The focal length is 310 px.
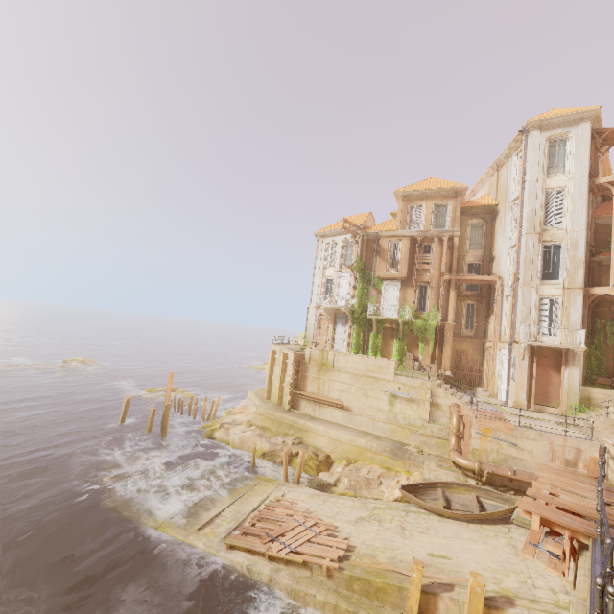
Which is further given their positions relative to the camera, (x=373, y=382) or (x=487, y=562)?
(x=373, y=382)

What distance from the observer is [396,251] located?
29391 mm

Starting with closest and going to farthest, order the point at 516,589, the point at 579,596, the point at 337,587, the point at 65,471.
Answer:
the point at 579,596 < the point at 516,589 < the point at 337,587 < the point at 65,471

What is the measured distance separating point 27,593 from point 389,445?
18.8 meters

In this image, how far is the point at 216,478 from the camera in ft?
65.0

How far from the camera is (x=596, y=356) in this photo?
69.1ft

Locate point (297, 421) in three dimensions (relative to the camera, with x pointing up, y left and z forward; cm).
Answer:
(-919, 73, 2461)

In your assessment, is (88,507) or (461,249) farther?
(461,249)

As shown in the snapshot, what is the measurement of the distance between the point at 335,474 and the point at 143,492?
38.6 feet

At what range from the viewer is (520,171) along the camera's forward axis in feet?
81.6

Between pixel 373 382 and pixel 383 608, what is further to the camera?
pixel 373 382

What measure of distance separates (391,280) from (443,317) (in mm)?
5622

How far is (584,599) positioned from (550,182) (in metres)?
25.4

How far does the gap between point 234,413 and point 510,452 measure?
23.3 meters

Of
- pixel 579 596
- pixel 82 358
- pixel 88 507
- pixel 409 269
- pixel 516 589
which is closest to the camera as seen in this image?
pixel 579 596

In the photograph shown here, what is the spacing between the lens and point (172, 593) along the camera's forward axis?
475 inches

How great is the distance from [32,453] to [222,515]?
655 inches

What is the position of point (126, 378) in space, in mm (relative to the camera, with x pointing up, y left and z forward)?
(-11517, 29140, 49469)

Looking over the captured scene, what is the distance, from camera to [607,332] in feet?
68.8

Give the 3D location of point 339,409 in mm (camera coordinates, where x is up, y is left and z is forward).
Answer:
(-8201, -2580, 24641)

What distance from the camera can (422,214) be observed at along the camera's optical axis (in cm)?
2897

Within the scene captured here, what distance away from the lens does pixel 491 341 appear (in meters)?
25.3

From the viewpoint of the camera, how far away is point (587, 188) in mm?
20797
